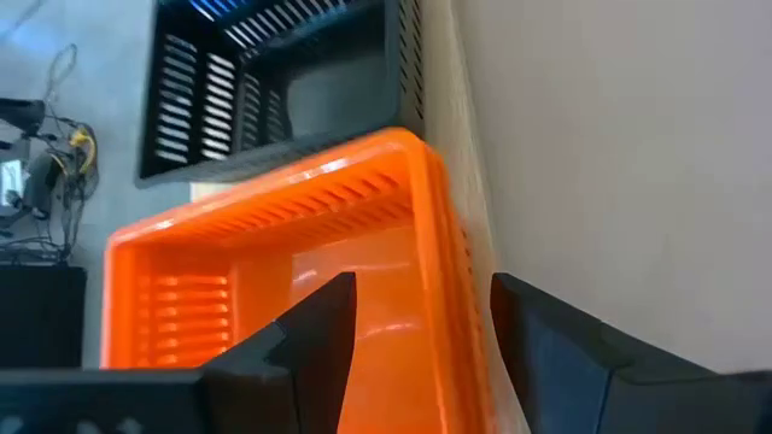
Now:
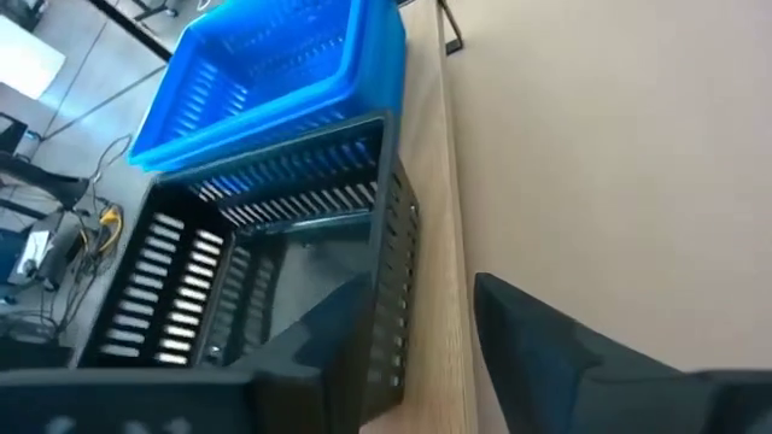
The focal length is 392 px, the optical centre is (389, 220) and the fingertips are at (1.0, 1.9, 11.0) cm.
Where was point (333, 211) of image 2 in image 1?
[336, 8]
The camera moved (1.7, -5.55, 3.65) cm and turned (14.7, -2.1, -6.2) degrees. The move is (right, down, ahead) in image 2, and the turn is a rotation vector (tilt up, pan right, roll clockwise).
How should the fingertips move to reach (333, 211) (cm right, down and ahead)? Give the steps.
In image 1: (336, 8)
Lens distortion: small
Corrected for the turn = (336, 8) rotated by (-14.7, 2.1, 6.2) degrees = (371, 122)
Disparity in y = 122 - 211 = -89 px
Pixels from centre = 122 - 220 = -98 px
Depth = (focal length * move down - pixels from centre * move ahead) / disparity = (392 * (-5.55) - (-98) * 3.65) / (-89) = (-2175.6 - (-357.7)) / (-89) = -1817.9 / (-89) = 20.4 cm
Right of the camera = (x - centre x) * depth / focal length = (333 - 389) * 20.4 / 392 = -2.9 cm
Down from the camera = (y - centre y) * depth / focal length = (211 - 220) * 20.4 / 392 = -0.5 cm
From the fingertips = (right, down, depth) - fingertips = (-2.9, -0.5, 20.4) - (1.0, 1.9, 11.0) = (-3.9, -2.4, 9.4) cm
Between the fingers? no
